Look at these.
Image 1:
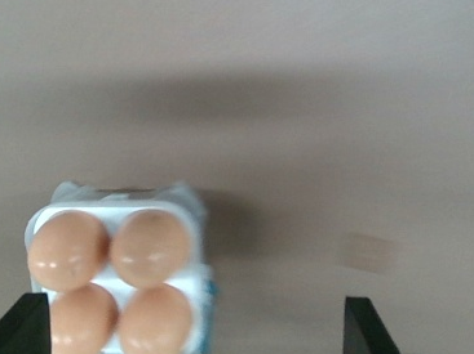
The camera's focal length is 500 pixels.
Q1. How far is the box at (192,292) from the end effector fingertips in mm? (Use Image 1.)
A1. 125 mm.

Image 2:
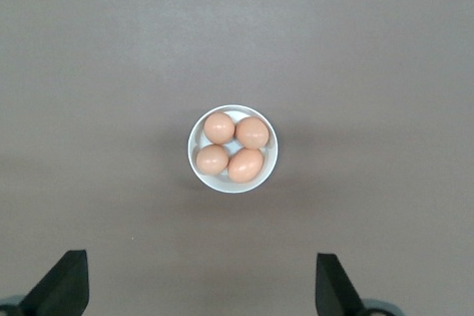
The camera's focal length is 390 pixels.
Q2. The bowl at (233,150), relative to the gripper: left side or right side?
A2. Right.

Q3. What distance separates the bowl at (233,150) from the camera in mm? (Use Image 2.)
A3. 542 mm.

